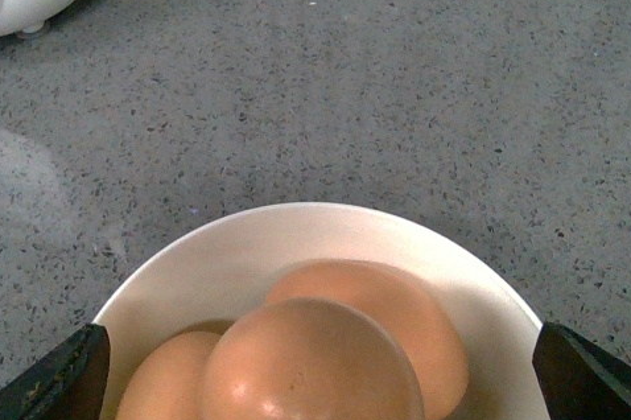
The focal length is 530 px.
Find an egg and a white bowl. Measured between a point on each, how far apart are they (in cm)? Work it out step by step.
Egg: at (312, 419), depth ≈ 8.1 cm
White bowl: at (215, 274), depth ≈ 14.3 cm
Offset across the image ≈ 2.7 cm
Depth offset = 14.3 - 8.1 = 6.2 cm
Total distance = √(offset across the image² + depth offset²) = √(2.7² + 6.2²) = 6.8 cm
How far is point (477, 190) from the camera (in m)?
0.201
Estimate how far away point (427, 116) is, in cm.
22.5
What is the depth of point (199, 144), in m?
0.224
